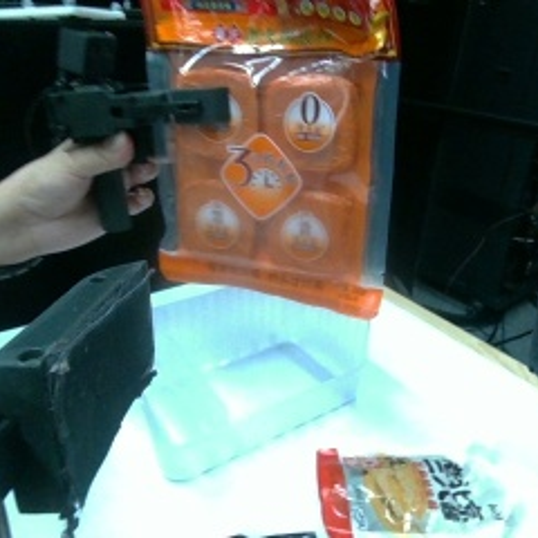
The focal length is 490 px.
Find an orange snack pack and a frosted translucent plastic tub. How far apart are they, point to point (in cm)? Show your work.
Orange snack pack: at (274, 184), depth ~ 34.8 cm
Frosted translucent plastic tub: at (258, 353), depth ~ 57.4 cm
Difference in the image plane ~ 16.1 cm
Depth difference = 57.4 - 34.8 = 22.6 cm
Distance = sqrt(difference in the image plane**2 + depth difference**2) = sqrt(16.1**2 + 22.6**2) = 27.7 cm
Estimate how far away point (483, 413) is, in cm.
49.9
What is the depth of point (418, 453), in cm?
44.7
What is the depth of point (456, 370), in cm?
56.1
